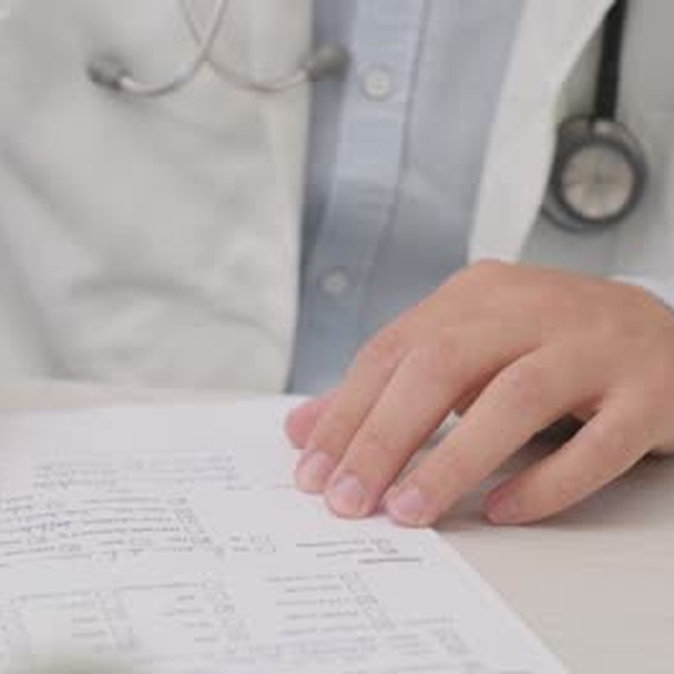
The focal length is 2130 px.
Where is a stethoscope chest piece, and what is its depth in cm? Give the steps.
Pixel: (596, 174)
Edges: (575, 231), (614, 121)
Size in the image = sqrt((614 - 575)^2 + (231 - 121)^2) = 117 px
Actual size ≈ 5.0 cm
Depth = focal length * actual size / size in the image = 2130 * 5.0 / 117 = 91.0 cm
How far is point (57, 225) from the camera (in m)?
0.942
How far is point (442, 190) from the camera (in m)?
0.937
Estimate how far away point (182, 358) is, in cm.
94.9
